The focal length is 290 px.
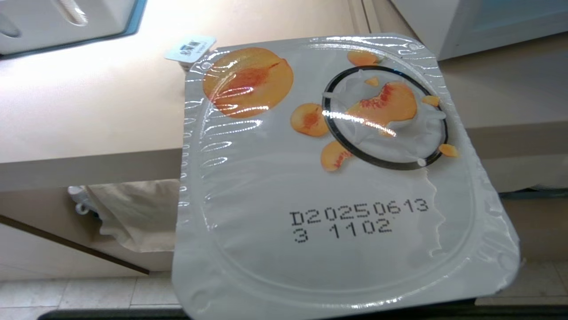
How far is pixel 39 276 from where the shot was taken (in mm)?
1207

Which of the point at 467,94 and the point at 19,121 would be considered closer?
the point at 467,94

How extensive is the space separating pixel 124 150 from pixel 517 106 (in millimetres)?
535

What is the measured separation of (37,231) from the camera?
2.418 ft

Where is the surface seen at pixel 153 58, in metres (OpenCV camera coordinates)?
(-0.240, -0.189, 0.530)

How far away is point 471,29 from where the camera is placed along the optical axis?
0.37m

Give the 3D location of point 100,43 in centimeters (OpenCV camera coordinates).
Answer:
(-36.9, -23.8, 58.2)

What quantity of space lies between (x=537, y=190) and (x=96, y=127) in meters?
1.03

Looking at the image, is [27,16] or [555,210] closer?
[27,16]

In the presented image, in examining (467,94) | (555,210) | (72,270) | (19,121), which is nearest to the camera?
(467,94)

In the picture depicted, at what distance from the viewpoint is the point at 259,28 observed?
0.53 m

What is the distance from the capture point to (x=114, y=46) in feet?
1.87

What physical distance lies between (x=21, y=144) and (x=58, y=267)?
824mm

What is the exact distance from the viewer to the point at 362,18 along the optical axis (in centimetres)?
47.4

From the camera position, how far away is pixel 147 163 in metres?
0.44

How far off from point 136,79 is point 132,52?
87 mm

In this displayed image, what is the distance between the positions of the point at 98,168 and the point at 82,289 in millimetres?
1083

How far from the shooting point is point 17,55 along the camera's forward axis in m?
0.60

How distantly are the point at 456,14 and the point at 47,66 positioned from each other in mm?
704

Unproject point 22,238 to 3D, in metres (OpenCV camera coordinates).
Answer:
(-0.674, 0.195, 0.748)

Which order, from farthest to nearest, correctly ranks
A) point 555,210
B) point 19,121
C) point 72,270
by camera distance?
point 72,270, point 555,210, point 19,121

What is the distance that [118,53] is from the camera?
21.78 inches

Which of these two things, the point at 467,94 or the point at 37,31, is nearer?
the point at 467,94
